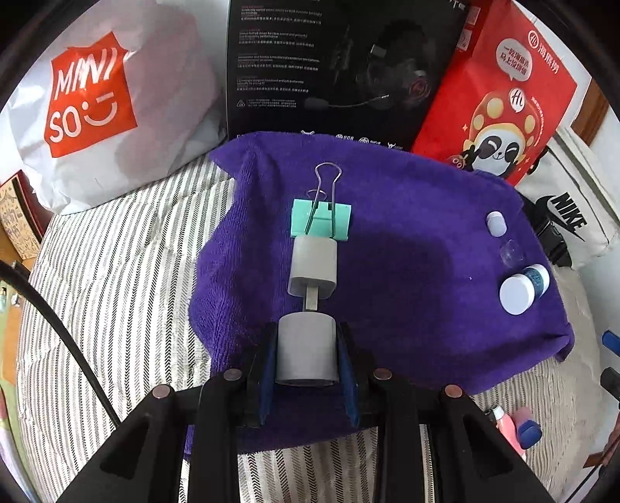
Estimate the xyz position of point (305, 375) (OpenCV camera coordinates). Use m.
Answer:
(0.000, 0.044, 0.093)

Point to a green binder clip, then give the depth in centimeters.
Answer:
(321, 220), 16.3 centimeters

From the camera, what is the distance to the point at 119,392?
0.10m

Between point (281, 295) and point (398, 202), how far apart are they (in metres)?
0.14

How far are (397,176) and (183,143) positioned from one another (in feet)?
0.67

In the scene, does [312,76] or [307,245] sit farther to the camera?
[312,76]

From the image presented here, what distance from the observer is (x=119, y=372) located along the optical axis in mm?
108

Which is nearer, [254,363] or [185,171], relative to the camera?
[254,363]

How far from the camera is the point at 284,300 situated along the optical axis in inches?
5.58

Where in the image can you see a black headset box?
[334, 70]

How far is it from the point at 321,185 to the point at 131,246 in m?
0.17

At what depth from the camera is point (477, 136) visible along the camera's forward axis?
0.19 m

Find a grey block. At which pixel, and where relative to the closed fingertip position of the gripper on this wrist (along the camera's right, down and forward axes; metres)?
(305, 360), offset (0.000, 0.004, -0.035)

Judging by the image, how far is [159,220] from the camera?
170mm

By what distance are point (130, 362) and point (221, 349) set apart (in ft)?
0.27

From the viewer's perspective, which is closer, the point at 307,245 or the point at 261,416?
the point at 261,416

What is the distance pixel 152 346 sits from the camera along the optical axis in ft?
0.40

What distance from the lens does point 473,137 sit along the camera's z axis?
195mm

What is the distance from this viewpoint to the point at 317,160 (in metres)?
0.19

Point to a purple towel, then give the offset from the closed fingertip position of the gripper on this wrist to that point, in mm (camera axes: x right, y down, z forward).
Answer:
(406, 271), offset (75, -33, 37)

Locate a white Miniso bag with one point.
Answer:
(108, 115)

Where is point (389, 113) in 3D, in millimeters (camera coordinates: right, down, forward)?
(86, -160, 197)
